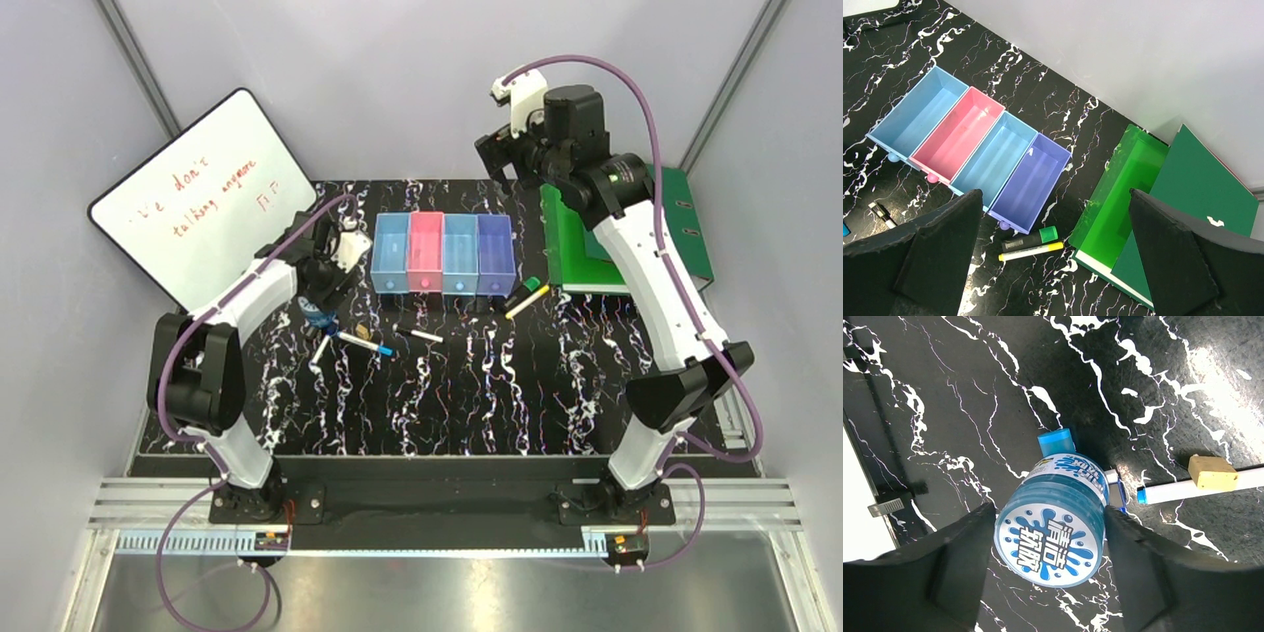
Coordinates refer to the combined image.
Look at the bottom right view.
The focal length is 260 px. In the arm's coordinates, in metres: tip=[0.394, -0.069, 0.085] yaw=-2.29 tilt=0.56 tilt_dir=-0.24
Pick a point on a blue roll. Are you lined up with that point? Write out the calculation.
Blue roll: pixel (1052, 543)
Spot straight below the gripper: (1051, 509)
Error right in the image ≈ 0.006 m
Error up in the image ≈ -0.012 m
Image right, in the arm's axes = (cos(yaw), sin(yaw)) = (cos(-2.29), sin(-2.29)) = (-0.659, -0.752)
Image up, in the arm's axes = (-sin(yaw), cos(yaw)) = (0.752, -0.659)
Move = error right × image right + error up × image up = 0.006 × (-0.659, -0.752) + (-0.012) × (0.752, -0.659) = (-0.013, 0.003) m
New position = tip + move = (0.394, -0.069) + (-0.013, 0.003) = (0.381, -0.066) m
Length of the move = √((-0.013)² + 0.003²) = 0.013 m
Lined up (within 0.02 m)? 0.013 < 0.02, so yes
